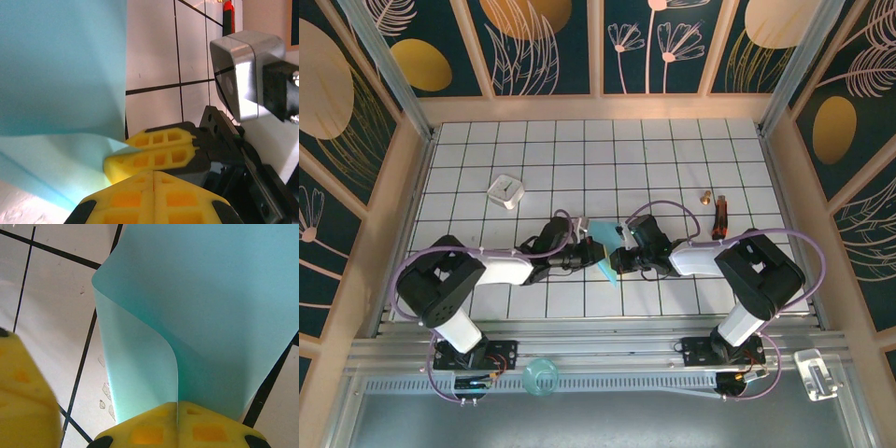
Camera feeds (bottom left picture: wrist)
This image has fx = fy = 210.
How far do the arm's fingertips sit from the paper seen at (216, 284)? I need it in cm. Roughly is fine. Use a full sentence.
Right now, the paper seen at (216, 284) is 6 cm from the gripper tips.
